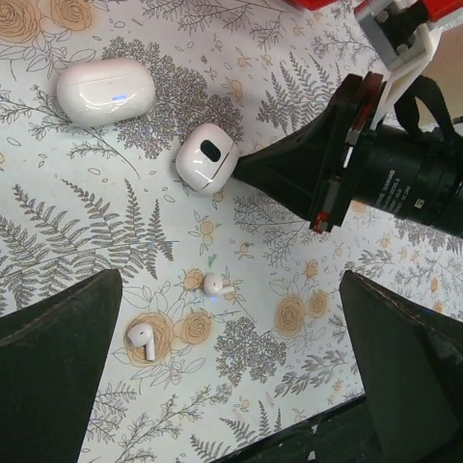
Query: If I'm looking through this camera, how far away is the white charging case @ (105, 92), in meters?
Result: It's roughly 0.245m from the lens.
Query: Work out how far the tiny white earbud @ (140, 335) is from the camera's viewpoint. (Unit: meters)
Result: Somewhere near 0.269m.
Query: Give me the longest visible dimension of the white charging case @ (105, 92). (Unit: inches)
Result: I'd put the white charging case @ (105, 92) at 2.6in.
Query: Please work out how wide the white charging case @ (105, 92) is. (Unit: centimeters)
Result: About 4.0cm across.
